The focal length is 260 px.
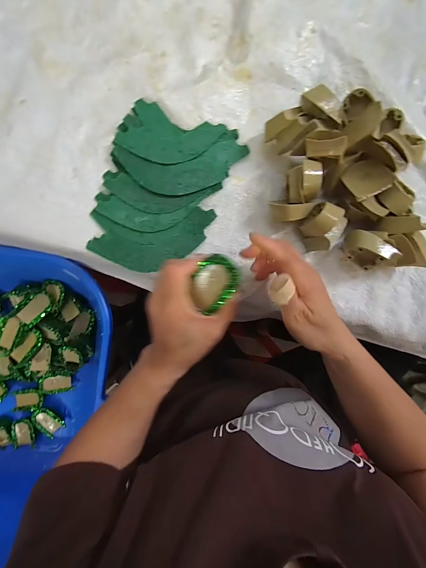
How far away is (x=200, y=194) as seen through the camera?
12.76 inches

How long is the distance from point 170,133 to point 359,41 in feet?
1.006

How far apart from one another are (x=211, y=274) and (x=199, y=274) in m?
0.012

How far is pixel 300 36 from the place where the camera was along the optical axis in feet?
1.127

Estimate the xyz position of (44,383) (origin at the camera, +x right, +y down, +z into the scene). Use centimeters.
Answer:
(-34.1, 20.2, 52.8)

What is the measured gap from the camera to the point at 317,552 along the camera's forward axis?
163 mm

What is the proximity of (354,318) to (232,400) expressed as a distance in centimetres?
19.0

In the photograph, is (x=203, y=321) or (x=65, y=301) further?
(x=65, y=301)

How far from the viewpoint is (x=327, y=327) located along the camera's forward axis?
242mm

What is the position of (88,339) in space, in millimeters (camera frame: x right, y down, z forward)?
(-241, 107, 502)

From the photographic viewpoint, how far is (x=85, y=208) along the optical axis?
32.1cm

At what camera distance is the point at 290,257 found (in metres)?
0.235

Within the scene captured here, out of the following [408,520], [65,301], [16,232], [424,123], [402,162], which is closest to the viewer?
[408,520]

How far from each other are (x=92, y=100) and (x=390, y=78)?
1.338 ft

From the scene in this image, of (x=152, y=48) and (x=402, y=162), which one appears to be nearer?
(x=402, y=162)

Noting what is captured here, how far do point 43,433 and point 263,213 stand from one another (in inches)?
23.74

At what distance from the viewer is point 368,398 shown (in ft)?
0.871

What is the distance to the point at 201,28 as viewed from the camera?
0.350 metres

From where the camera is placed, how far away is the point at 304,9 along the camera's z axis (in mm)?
342

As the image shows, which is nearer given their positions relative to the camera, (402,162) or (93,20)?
(402,162)

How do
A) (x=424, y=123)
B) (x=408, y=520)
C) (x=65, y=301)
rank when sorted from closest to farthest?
1. (x=408, y=520)
2. (x=424, y=123)
3. (x=65, y=301)

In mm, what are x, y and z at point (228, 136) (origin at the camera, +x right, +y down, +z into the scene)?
(20, -191, 338)

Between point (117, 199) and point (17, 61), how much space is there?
22.3 cm
